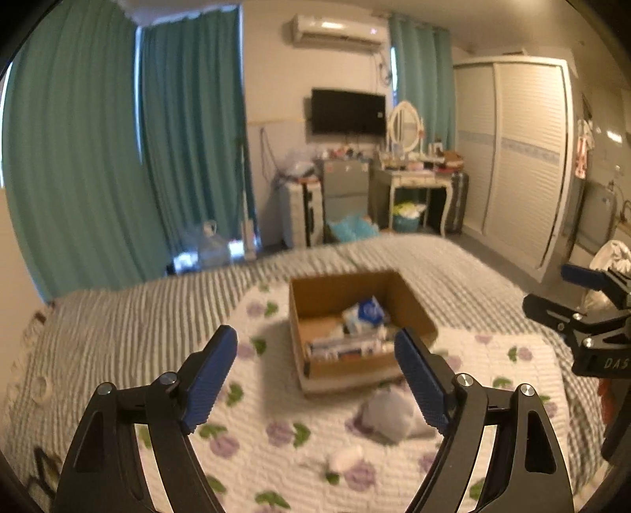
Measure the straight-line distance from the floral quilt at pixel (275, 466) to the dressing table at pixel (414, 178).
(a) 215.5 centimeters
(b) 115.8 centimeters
a
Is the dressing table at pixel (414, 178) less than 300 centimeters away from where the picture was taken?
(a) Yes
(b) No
a
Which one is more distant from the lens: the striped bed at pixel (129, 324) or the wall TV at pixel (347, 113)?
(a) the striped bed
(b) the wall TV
b
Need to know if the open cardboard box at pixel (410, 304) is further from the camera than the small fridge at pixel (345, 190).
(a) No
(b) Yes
a
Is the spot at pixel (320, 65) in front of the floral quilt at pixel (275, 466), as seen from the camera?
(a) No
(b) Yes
a
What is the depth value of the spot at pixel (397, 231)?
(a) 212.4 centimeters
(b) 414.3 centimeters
a
